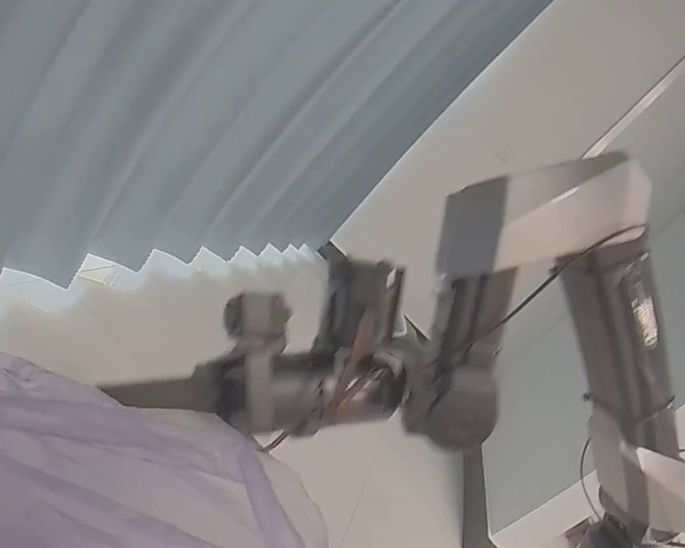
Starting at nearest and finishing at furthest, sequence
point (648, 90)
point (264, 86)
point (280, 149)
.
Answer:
1. point (264, 86)
2. point (280, 149)
3. point (648, 90)

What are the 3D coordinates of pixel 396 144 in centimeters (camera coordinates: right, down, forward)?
(20.8, -50.5, 168.3)

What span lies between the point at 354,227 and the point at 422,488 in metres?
1.203

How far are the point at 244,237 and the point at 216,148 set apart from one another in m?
0.443

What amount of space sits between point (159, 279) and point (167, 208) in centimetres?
23.6

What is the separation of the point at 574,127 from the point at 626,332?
176.0cm

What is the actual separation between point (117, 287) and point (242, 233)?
430mm

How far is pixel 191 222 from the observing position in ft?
3.274

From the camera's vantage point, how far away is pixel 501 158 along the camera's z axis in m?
1.814

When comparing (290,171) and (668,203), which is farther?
(668,203)

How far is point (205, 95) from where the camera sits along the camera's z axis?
73.6 cm

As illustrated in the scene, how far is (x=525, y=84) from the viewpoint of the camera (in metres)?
1.734

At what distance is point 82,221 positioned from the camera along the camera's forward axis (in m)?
0.642

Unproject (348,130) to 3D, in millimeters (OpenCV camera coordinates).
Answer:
(19, -416, 1261)

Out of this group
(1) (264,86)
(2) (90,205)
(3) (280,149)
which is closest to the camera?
(2) (90,205)

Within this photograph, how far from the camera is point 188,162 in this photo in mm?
809

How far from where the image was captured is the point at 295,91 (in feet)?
3.044

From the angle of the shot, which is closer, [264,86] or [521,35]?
[264,86]

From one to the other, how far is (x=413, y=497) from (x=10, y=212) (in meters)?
1.110

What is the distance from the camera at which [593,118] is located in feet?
5.562

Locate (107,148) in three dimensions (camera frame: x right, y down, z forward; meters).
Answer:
(-0.343, -0.203, 0.599)

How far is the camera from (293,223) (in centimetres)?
152.7

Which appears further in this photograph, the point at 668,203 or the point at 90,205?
the point at 668,203
